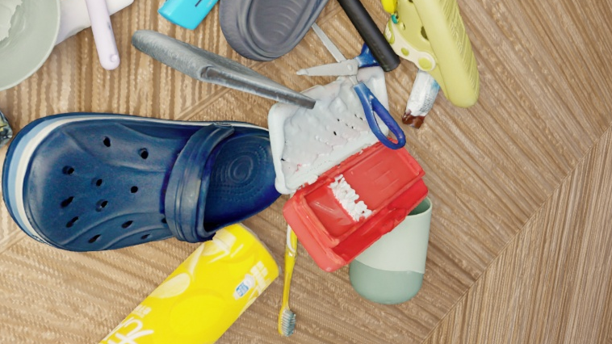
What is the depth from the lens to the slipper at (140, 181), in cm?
57.1
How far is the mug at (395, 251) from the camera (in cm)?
80.8
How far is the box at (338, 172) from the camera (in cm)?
69.4
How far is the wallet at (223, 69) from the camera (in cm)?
57.4
